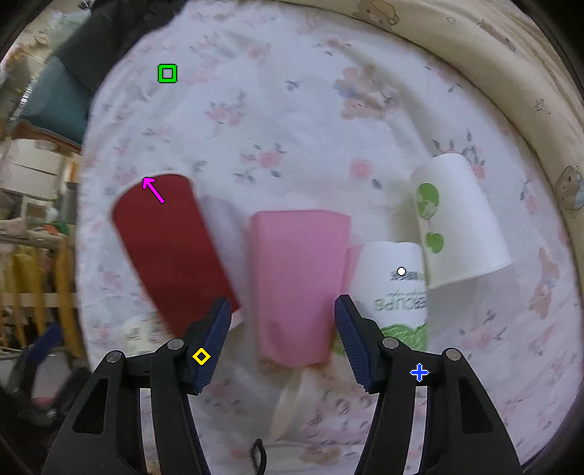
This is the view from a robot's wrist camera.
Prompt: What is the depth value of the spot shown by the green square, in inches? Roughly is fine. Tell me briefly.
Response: Somewhere near 10 inches.

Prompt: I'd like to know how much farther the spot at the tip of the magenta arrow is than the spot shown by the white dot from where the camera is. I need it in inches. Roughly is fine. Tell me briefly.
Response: Approximately 1 inch.

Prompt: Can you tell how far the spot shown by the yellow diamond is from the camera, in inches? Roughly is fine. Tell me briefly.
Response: Estimated at 3 inches.

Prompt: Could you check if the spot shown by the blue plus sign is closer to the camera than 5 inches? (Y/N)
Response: Y

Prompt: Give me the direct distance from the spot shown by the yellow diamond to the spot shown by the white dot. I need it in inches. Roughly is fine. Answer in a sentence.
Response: My estimate is 4 inches.

